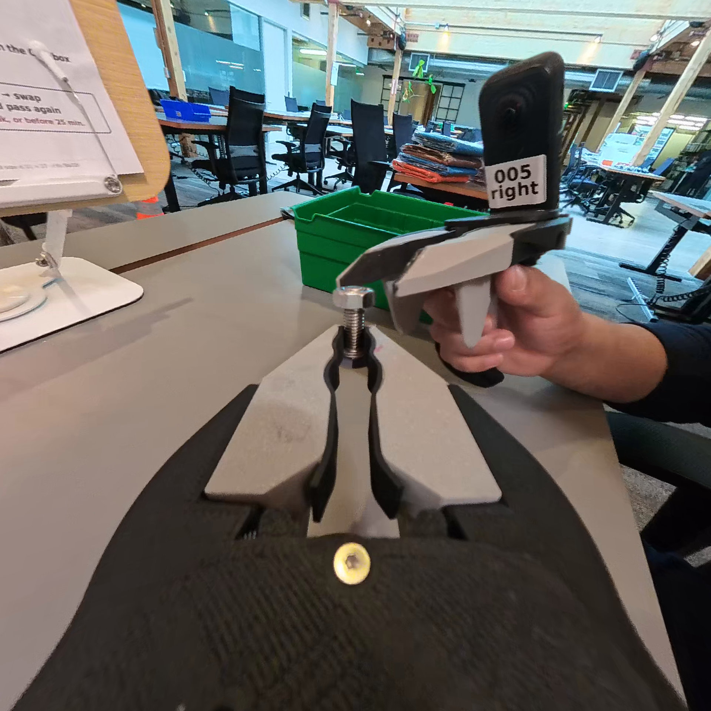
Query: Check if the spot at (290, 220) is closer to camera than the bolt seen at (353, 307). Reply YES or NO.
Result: NO
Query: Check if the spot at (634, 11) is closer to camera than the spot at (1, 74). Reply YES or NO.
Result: NO
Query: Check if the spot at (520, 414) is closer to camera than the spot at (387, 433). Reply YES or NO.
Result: NO
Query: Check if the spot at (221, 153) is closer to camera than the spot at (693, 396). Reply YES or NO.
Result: NO
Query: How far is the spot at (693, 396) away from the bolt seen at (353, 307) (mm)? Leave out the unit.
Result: 334
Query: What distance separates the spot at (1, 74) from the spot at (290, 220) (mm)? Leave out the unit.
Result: 474
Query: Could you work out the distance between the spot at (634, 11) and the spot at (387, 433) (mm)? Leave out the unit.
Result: 7770
